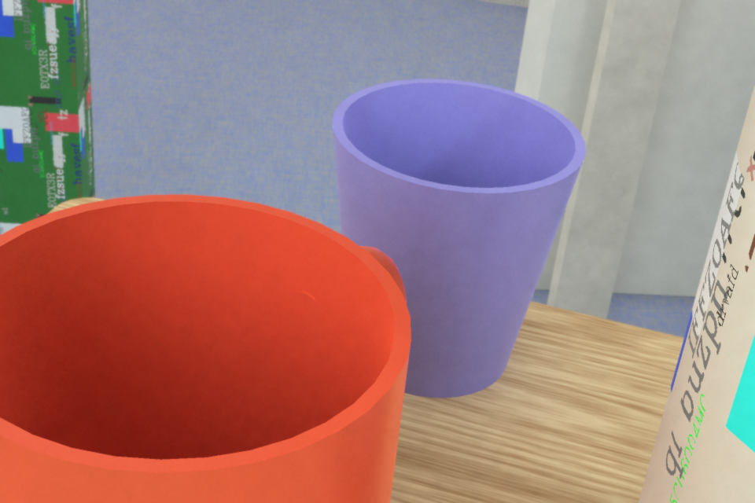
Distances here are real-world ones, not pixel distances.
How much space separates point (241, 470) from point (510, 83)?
2.716 meters

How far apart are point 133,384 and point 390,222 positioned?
0.302 ft

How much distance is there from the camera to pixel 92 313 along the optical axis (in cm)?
26.0

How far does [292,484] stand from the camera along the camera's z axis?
0.193 metres

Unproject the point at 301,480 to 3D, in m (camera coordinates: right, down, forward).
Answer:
(-0.012, 0.037, 0.194)

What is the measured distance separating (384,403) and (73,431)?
0.325 ft

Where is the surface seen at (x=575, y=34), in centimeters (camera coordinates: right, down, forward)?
(30.4, -33.4, 182.6)

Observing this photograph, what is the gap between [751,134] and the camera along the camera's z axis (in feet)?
0.716

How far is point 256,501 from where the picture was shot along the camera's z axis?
191mm

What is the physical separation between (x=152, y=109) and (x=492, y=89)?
88.44 inches

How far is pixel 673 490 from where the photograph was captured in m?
0.250

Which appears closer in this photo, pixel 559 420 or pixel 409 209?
pixel 409 209

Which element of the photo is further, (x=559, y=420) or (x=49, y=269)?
(x=559, y=420)

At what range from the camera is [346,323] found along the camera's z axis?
251 mm

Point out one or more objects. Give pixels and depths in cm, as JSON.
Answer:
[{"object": "mug", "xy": [197, 357], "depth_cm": 27.5}]

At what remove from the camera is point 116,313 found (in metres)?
0.263

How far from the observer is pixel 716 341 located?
0.230 m

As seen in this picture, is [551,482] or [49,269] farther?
[551,482]
